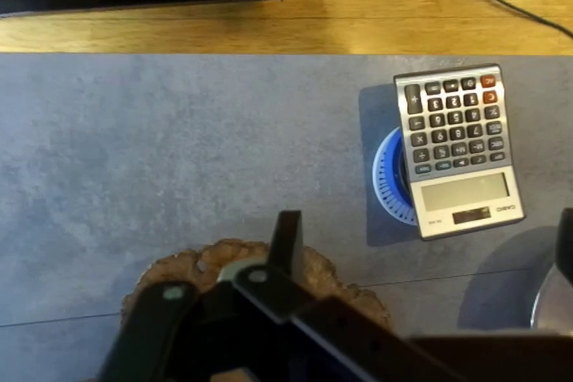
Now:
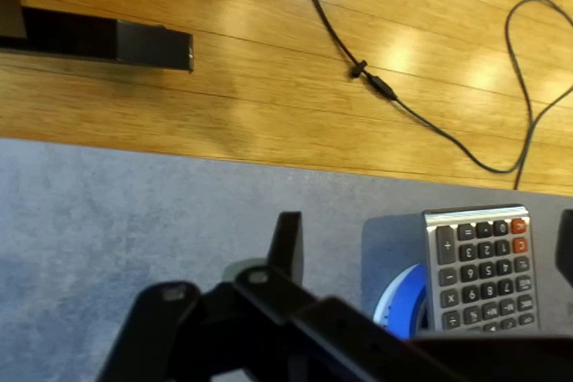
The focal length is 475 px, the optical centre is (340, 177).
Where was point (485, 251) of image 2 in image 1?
[453, 102]
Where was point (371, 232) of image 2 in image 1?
[366, 98]
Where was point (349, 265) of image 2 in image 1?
[350, 124]
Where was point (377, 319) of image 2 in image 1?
[376, 164]
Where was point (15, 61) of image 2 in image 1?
[151, 15]
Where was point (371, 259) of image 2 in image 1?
[368, 119]
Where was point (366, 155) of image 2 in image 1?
[461, 56]
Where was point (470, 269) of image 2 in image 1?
[438, 116]
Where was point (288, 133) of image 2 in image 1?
[380, 44]
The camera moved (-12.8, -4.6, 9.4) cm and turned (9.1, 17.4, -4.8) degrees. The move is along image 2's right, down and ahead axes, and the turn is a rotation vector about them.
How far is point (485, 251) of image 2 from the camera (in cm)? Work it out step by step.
Same point in image 1: (453, 102)
Lens distortion: small
With the camera's turn undone = (453, 102) rotated by (-9.1, -17.4, 4.8) degrees = (309, 183)
Shift in x = 309 − 485 = -176 px
Pixels from centre = 309 − 340 = -31 px
Depth = (focal length × move right − pixels from centre × move ahead) ÷ shift = (475 × (-12.8) − (-31) × 9.4) ÷ (-176) = (-6080 − (-291.4)) ÷ (-176) = -5788.6 ÷ (-176) = 32.9 cm
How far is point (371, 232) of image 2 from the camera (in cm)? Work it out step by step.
Same point in image 1: (366, 98)
Lens distortion: small
With the camera's turn undone = (366, 98) rotated by (-9.1, -17.4, 4.8) degrees = (223, 170)
Shift in x = 223 − 371 = -148 px
Pixels from centre = 223 − 340 = -117 px
Depth = (focal length × move right − pixels from centre × move ahead) ÷ shift = (475 × (-12.8) − (-117) × 9.4) ÷ (-148) = (-6080 − (-1099.8)) ÷ (-148) = -4980.2 ÷ (-148) = 33.6 cm
